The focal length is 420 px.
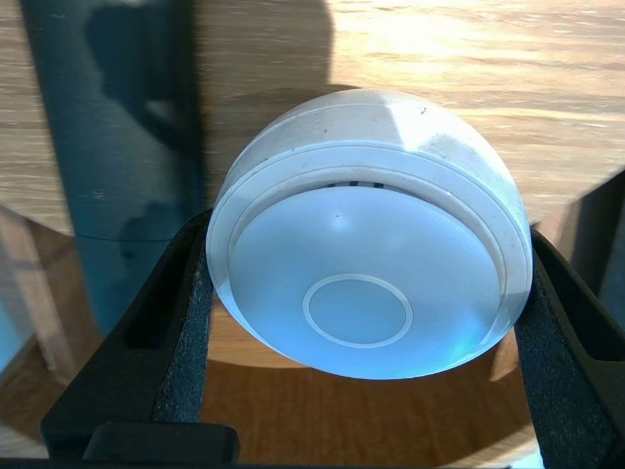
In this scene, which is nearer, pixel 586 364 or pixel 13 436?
pixel 586 364

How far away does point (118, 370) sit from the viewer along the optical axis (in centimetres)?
7.5

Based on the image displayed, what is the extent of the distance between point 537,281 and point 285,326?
62mm

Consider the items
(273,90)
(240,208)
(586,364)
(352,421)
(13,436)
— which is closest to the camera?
(586,364)

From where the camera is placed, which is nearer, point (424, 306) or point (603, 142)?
point (424, 306)

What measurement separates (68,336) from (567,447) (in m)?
0.246

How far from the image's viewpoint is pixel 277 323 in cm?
11.0

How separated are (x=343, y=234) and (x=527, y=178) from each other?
10.1 cm

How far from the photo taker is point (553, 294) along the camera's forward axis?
0.089m

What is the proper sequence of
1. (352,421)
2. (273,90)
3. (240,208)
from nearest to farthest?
(240,208)
(273,90)
(352,421)

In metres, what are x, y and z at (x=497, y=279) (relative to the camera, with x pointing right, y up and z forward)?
(0.041, -0.010, 0.092)

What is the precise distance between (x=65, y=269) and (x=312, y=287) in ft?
0.605

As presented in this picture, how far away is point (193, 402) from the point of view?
9.4 centimetres

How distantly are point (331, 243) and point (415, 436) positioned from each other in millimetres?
222

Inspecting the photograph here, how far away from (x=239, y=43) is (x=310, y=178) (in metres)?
0.073

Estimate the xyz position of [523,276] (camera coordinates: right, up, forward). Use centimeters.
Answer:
(4.8, -1.0, 9.4)

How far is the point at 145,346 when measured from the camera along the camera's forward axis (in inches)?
3.39

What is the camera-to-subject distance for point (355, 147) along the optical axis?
84mm

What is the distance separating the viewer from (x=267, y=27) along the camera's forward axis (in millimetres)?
134

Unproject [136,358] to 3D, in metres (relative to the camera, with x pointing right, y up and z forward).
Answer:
(-0.032, -0.023, 0.078)

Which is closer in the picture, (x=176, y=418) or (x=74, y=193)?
(x=176, y=418)

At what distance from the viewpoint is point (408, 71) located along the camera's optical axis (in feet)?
0.458

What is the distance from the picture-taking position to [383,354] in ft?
0.359
